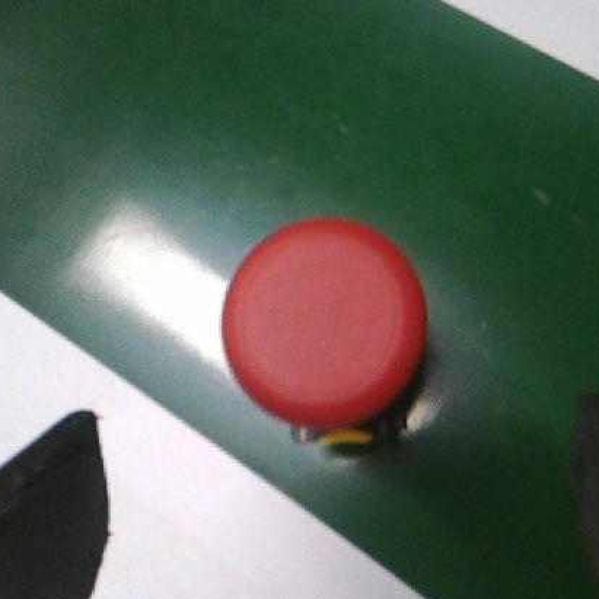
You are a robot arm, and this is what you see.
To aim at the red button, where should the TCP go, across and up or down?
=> left by 0.004 m, up by 0.014 m
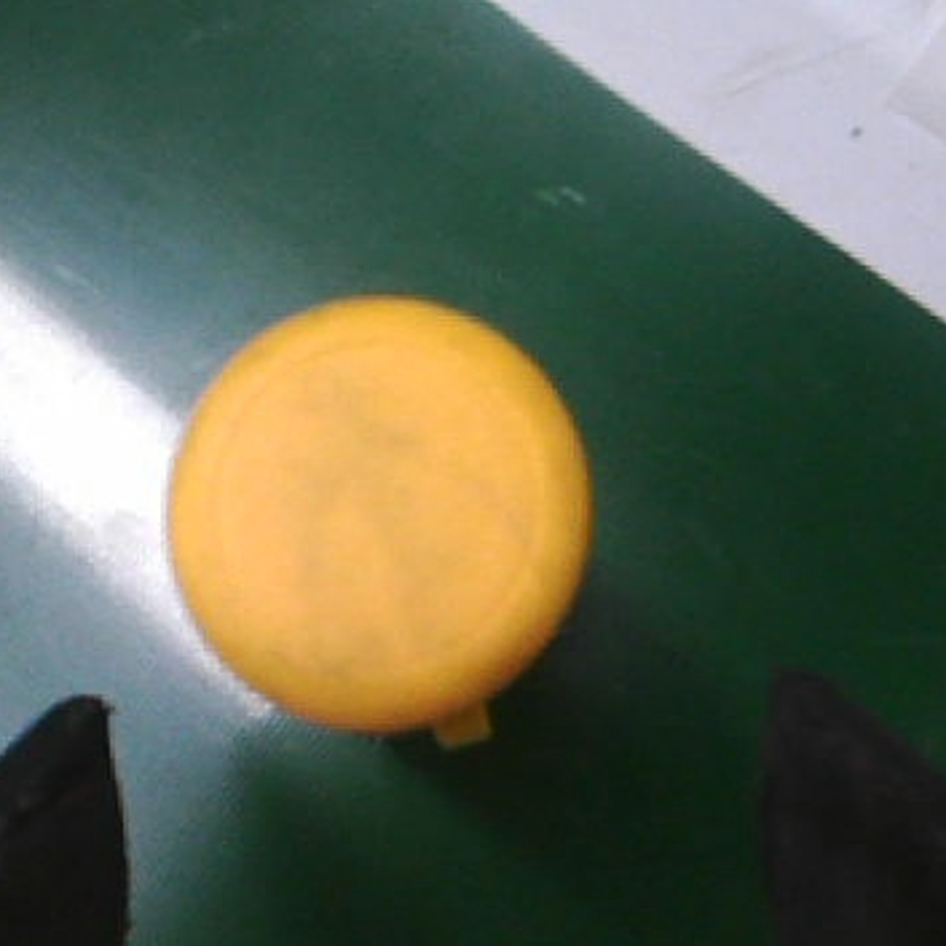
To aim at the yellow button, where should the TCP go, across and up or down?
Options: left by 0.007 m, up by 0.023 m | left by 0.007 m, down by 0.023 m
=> left by 0.007 m, up by 0.023 m
